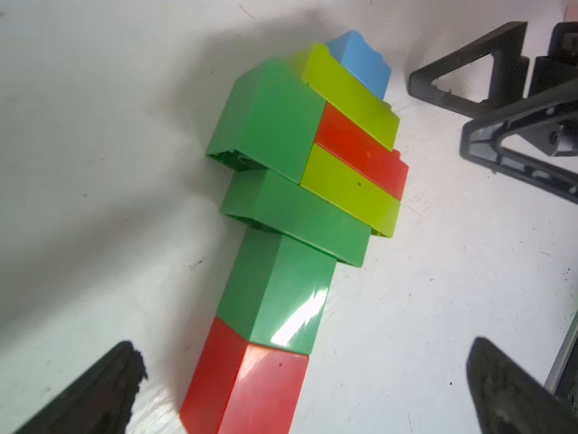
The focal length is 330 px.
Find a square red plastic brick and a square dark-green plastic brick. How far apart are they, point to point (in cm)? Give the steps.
Square red plastic brick: pixel (239, 406), depth: about 11.9 cm
Square dark-green plastic brick: pixel (266, 201), depth: about 12.6 cm
Gap across the image: about 6.9 cm
Depth gap = 12.6 - 11.9 = 0.7 cm
Straight-line distance = sqrt(gap across the image^2 + depth gap^2) = sqrt(6.9^2 + 0.7^2) = 6.9 cm
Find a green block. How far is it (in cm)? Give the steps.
Pixel: (282, 275)
Edges: (229, 278), (323, 304)
Span in pixels = sqrt((323 - 229)^2 + (304 - 278)^2) = 98 px
Real span: about 4.2 cm
Distance from the camera = focal length * real span / span in pixels = 330 * 4.2 / 98 = 14.1 cm
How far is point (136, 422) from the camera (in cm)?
12.8
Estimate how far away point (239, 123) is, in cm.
12.6
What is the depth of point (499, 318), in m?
0.30
